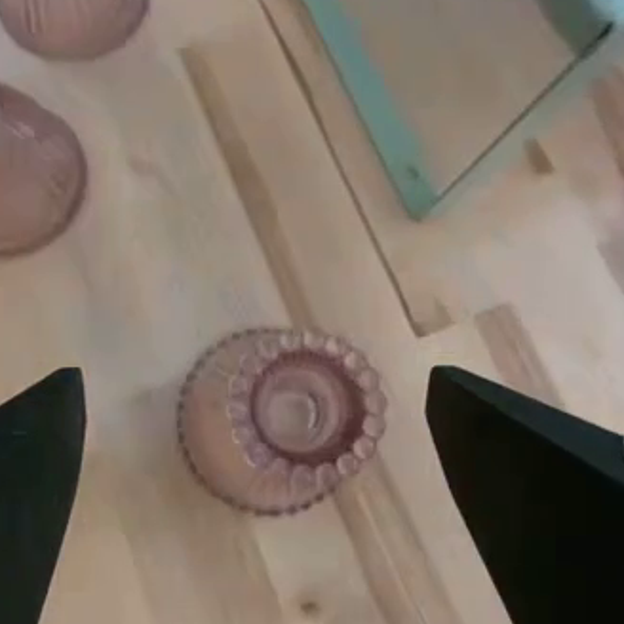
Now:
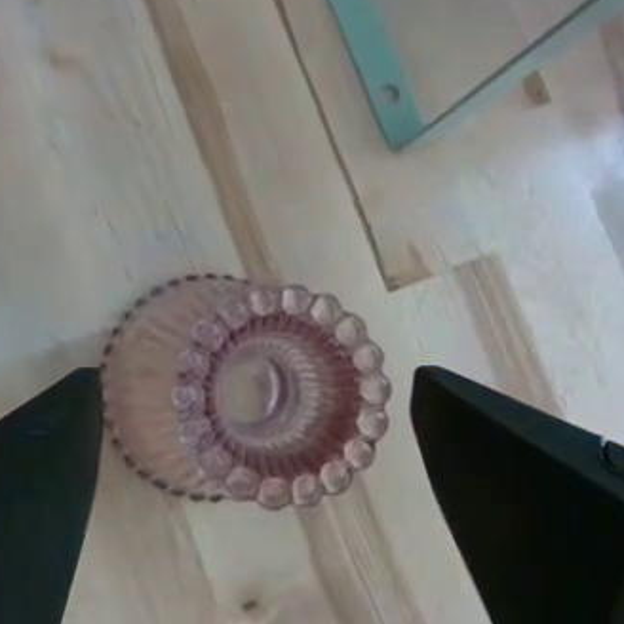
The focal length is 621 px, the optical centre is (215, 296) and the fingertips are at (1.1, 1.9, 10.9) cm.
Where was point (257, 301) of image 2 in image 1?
[285, 340]
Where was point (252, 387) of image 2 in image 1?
[294, 410]
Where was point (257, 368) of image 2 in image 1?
[297, 395]
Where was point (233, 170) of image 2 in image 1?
[280, 244]
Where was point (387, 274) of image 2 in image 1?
[415, 323]
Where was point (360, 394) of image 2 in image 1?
[365, 407]
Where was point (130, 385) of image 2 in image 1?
[201, 416]
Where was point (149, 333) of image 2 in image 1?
[215, 375]
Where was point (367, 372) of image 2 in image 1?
[368, 391]
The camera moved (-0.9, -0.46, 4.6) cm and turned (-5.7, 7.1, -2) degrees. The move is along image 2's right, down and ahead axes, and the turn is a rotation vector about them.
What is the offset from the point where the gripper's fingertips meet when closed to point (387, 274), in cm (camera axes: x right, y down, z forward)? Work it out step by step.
Same point in image 1: (415, 323)
Lens distortion: small
Corrected for the turn = (415, 323) rotated by (5.7, -7.1, 2) degrees = (333, 267)
Disparity in x = 333 − 387 = -54 px
Pixels from centre = 333 − 215 = 118 px
Depth = (focal length × move right − pixels from centre × move ahead) / disparity = (621 × (-0.9) − 118 × 4.6) / (-54) = (-558.9 − 542.8) / (-54) = -1101.7 / (-54) = 20.4 cm
Right of the camera = (x − centre x) × depth / focal length = (387 − 215) × 20.4 / 621 = 5.7 cm
Down from the camera = (y − centre y) × depth / focal length = (274 − 296) × 20.4 / 621 = -0.7 cm
From the fingertips = (right, down, depth) − fingertips = (5.7, -0.7, 20.4) − (1.1, 1.9, 10.9) = (4.6, -2.6, 9.5) cm
Between the fingers? no
